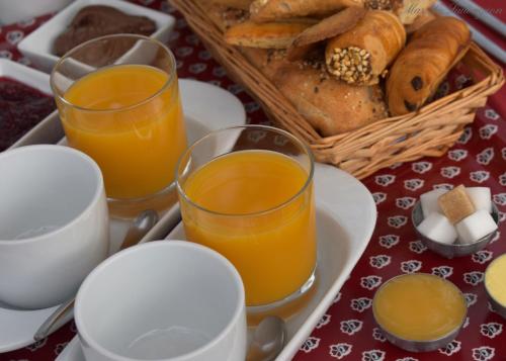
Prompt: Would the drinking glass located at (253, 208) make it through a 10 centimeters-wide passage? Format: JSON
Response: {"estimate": true}

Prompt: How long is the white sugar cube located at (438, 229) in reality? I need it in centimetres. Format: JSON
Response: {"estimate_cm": 2.2}

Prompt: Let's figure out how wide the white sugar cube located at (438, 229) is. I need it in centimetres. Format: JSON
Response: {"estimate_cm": 1.6}

